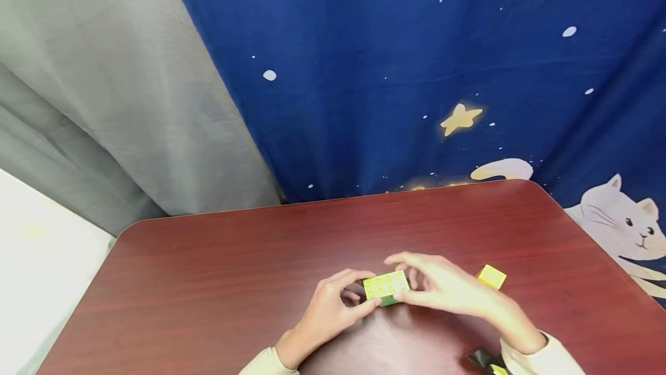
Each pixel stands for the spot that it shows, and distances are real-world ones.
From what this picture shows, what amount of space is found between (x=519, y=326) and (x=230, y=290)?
431 mm

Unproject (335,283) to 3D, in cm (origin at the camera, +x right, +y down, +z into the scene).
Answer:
(-0.5, 14.8, 33.9)

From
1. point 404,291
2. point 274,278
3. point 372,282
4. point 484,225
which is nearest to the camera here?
point 404,291

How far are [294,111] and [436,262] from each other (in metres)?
0.33

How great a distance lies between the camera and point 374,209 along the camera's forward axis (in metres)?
0.56

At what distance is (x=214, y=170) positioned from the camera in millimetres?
478

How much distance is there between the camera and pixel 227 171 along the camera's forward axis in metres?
0.48

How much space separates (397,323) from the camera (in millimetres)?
404

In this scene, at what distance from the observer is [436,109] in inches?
16.82

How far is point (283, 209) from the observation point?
0.59 m

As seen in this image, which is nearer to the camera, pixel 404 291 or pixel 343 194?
pixel 404 291

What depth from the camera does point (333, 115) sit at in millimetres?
413

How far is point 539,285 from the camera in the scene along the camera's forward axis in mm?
426

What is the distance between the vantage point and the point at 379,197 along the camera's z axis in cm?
59.1

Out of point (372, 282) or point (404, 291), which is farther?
point (372, 282)

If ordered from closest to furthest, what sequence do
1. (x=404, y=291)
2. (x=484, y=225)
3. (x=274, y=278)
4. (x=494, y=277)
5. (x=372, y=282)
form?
1. (x=404, y=291)
2. (x=372, y=282)
3. (x=494, y=277)
4. (x=274, y=278)
5. (x=484, y=225)

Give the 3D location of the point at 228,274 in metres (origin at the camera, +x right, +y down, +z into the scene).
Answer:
(-0.209, 0.183, 0.465)

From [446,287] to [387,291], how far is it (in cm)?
8.4

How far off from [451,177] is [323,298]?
431 mm

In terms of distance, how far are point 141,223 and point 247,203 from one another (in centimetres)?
24.8

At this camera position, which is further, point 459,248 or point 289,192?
point 289,192

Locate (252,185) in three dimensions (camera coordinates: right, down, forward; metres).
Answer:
(-0.187, -0.003, 0.528)

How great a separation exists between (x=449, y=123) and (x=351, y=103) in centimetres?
19.9
